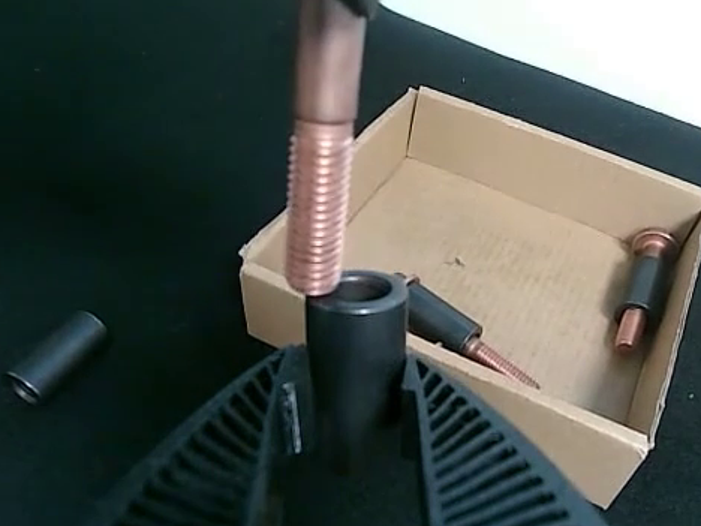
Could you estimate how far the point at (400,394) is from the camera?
13.0cm.

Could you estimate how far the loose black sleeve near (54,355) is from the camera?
25.6cm.

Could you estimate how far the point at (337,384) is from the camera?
12.5cm.

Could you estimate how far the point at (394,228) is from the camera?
33.5cm.

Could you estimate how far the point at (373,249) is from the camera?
32.3cm.

